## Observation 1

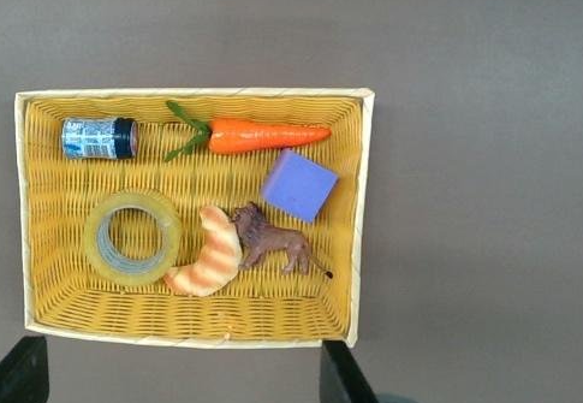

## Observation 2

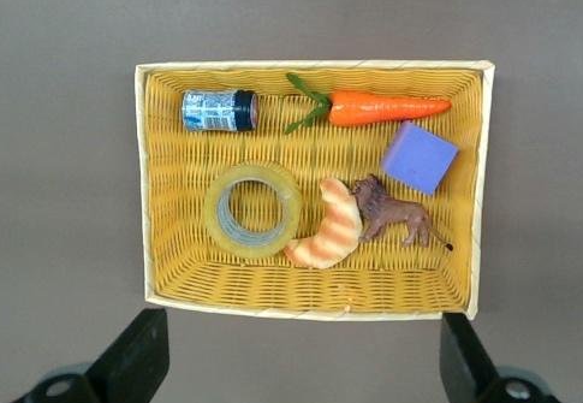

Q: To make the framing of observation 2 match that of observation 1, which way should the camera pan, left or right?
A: right
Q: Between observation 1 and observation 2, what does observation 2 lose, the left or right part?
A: right
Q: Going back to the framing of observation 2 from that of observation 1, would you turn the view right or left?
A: left
